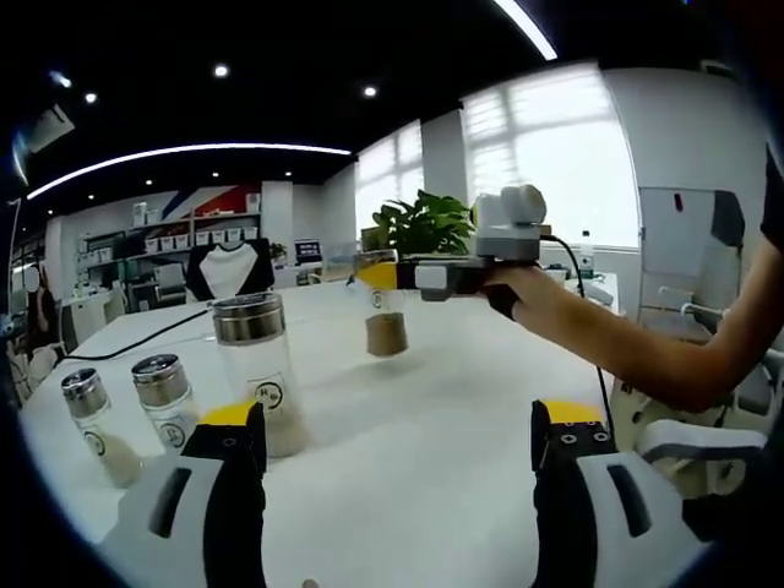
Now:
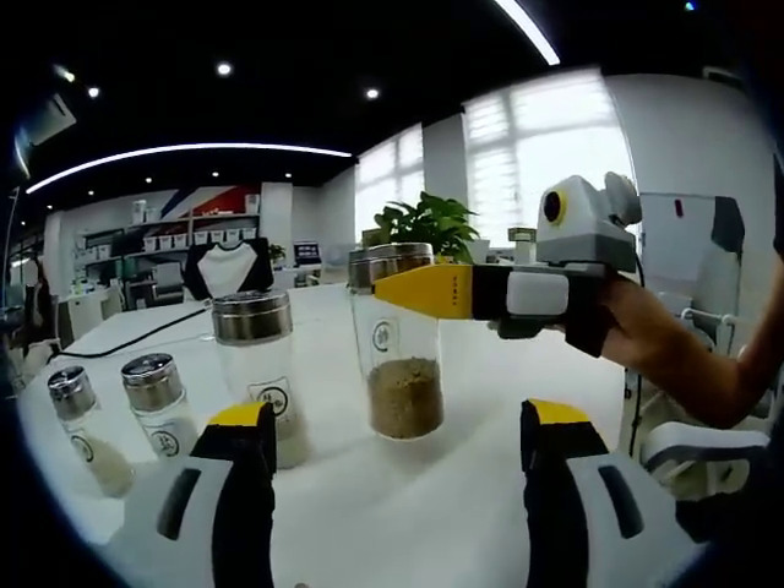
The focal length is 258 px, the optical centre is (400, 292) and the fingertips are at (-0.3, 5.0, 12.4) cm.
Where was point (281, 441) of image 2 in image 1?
[275, 435]
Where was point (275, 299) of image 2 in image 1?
[269, 303]
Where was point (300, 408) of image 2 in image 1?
[297, 400]
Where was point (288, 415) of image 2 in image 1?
[283, 408]
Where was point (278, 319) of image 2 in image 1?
[273, 321]
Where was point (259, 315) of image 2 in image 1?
[255, 318]
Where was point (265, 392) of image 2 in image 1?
[261, 387]
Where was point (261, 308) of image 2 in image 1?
[257, 311]
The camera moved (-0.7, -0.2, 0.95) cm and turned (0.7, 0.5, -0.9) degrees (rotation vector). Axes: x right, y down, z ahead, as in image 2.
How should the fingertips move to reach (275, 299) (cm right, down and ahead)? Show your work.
Match in image 1: (269, 303)
Lens distortion: small
With the camera's turn undone = (269, 303) rotated by (-0.7, -0.5, 0.9) degrees = (266, 304)
Parallax in x = 266 - 275 = -9 px, too small to triangulate
Depth by eye ≈ 14.0 cm
Right of the camera ≈ -7.4 cm
Down from the camera ≈ 0.4 cm
From the fingertips = (right, down, depth) - fingertips = (-7.4, 0.4, 14.0) - (-0.3, 5.0, 12.4) = (-7.1, -4.6, 1.6) cm
If I closed now, would that point be between the fingertips? no
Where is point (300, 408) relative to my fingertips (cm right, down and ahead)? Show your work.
Match in image 1: (297, 400)
Lens distortion: too large to triangulate
Depth by eye ≈ 15.3 cm
Right of the camera ≈ -6.8 cm
Down from the camera ≈ 7.9 cm
From the fingertips = (right, down, depth) - fingertips = (-6.8, 7.9, 15.3) - (-0.3, 5.0, 12.4) = (-6.5, 2.9, 2.9) cm
If I closed now, would that point be between the fingertips? no
